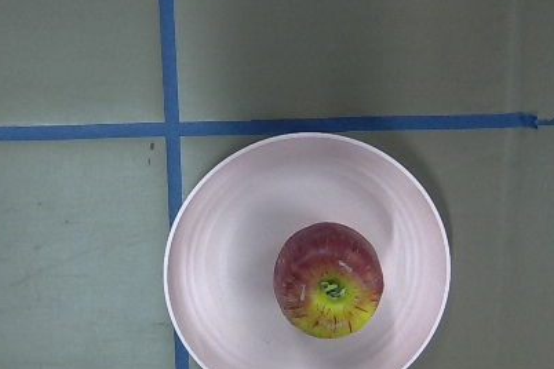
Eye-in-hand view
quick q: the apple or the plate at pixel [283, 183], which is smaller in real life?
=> The apple.
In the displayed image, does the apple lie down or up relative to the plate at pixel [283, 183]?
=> Down.
